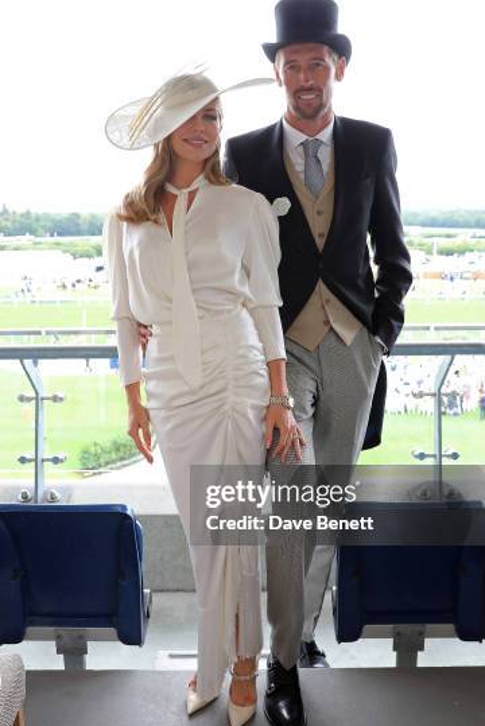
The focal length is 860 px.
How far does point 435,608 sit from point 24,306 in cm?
257

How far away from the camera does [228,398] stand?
1947 millimetres

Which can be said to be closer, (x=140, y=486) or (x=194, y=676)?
(x=194, y=676)

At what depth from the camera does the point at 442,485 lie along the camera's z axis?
9.87 feet

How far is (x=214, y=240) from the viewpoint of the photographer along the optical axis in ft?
6.36

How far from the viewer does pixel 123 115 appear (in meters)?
2.07

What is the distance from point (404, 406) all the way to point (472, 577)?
0.88 metres

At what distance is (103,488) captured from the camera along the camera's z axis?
10.5 ft

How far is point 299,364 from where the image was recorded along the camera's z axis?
7.17 feet

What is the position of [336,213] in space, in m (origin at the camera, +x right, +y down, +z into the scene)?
(0.23, -0.37, 2.14)

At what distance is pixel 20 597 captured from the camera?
214 cm

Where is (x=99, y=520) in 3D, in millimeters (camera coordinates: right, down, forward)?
(-350, 385, 2114)

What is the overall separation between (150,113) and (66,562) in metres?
1.10

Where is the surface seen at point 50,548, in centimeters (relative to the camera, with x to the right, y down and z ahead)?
(-47, 46, 213)

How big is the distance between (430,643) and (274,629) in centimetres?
103

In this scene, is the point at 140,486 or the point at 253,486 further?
the point at 140,486

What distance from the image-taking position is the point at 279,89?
2.23 m

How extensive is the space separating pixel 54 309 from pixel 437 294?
5.57ft

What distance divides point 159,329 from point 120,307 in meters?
0.14

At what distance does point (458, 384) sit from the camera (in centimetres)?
291

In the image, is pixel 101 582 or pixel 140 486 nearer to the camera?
pixel 101 582
